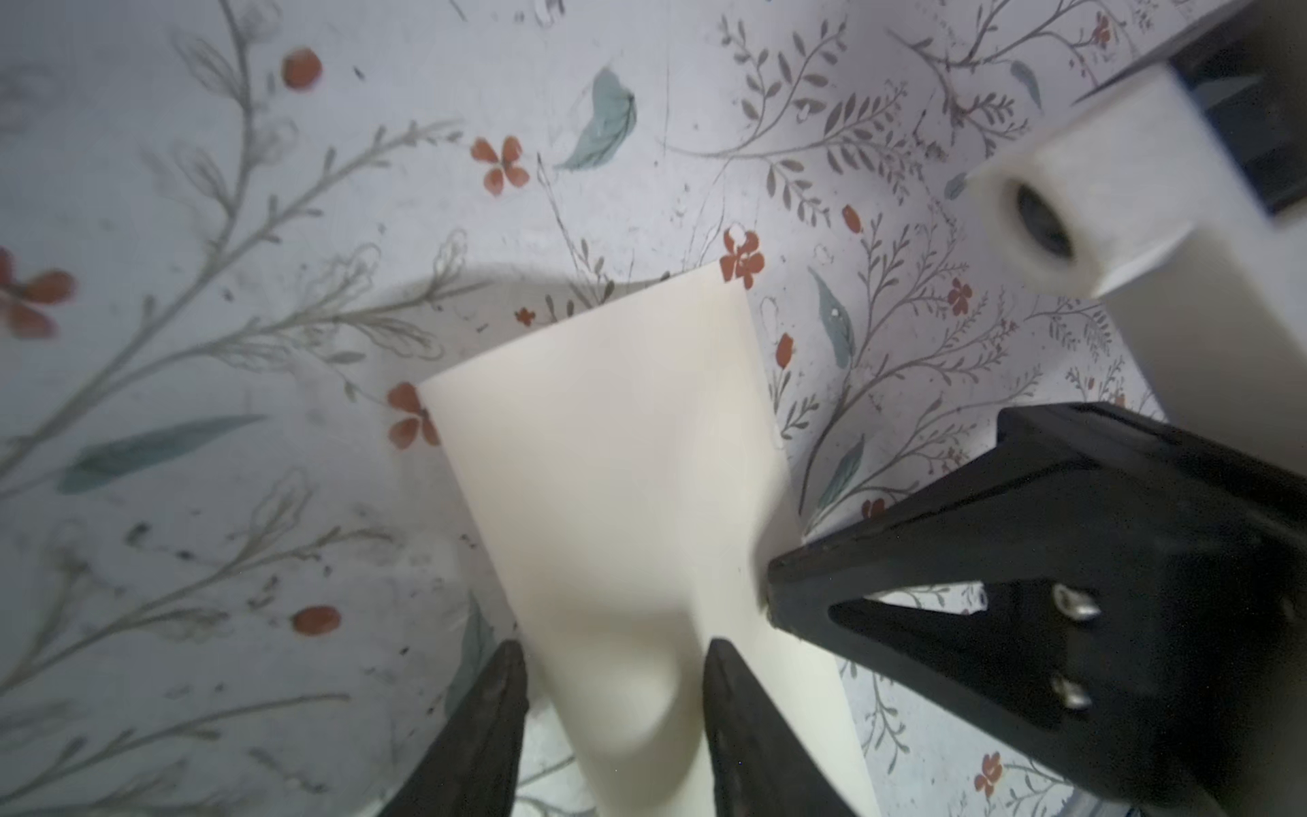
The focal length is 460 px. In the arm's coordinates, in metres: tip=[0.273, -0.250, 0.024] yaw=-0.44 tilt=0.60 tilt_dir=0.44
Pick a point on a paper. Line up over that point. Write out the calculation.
Paper: at (610, 435)
Going straight down, the gripper lands at: (577, 624)
Error right in the image ≈ 0.006 m
Error up in the image ≈ 0.044 m
Image right, in the arm's axes = (cos(yaw), sin(yaw)) = (cos(-0.44), sin(-0.44)) = (0.905, -0.426)
Image up, in the arm's axes = (-sin(yaw), cos(yaw)) = (0.426, 0.905)
Move = error right * image right + error up * image up = 0.006 * (0.905, -0.426) + 0.044 * (0.426, 0.905) = (0.024, 0.037) m
Target = tip + move = (0.273, -0.250) + (0.024, 0.037) = (0.297, -0.213) m
Length of the move = sqrt(0.024^2 + 0.037^2) = 0.044 m
Lined up before the move (within 0.02 m)? 0.044 >= 0.02, so no
